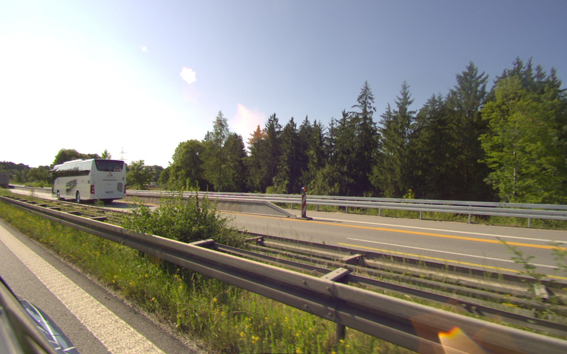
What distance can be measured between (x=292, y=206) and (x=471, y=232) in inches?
565

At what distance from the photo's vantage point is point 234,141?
111ft

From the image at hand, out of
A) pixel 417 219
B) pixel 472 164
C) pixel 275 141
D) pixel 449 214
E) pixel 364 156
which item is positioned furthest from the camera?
pixel 275 141

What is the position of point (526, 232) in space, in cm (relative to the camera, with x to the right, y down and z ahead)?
(836, 185, 993)

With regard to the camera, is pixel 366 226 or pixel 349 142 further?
pixel 349 142

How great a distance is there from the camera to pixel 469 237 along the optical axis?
30.2 ft

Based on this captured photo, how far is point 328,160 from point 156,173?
26.3 metres

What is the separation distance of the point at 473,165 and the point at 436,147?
4.70 metres

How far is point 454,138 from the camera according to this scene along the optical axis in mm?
36554

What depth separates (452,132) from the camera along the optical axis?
40.2m

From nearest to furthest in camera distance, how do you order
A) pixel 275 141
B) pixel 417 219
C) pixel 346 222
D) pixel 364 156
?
1. pixel 346 222
2. pixel 417 219
3. pixel 364 156
4. pixel 275 141

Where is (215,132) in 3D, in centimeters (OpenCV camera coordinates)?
(-700, -473, 3261)

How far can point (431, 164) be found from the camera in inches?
1521

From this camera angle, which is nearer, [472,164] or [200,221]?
[200,221]

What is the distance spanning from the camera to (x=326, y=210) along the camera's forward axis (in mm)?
17888

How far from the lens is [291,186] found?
2252 inches

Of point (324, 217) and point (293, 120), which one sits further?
point (293, 120)

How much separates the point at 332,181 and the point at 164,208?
91.8 feet

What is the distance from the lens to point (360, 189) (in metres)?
44.9

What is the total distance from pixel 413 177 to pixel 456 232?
35.6 m

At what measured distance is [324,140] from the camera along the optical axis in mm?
50686

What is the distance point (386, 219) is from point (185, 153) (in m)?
71.8

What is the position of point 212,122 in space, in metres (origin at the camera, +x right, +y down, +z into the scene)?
(-7.41, -5.77, 32.78)
